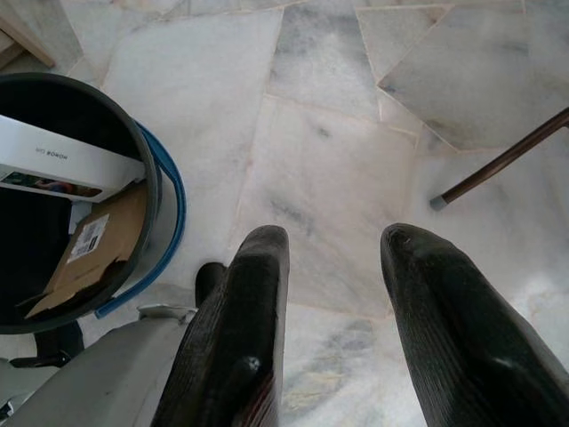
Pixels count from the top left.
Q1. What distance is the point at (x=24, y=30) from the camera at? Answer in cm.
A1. Maybe 63.7 centimetres.

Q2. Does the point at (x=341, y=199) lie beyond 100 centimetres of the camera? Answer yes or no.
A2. No

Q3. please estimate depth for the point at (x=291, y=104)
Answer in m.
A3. I'd say 0.706 metres.

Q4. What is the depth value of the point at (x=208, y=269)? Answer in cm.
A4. Looks like 64.3 centimetres.

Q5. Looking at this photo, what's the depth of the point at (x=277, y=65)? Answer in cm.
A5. That's 71.4 centimetres.

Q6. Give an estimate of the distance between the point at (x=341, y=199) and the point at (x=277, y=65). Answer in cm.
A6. Close to 29.5 centimetres.

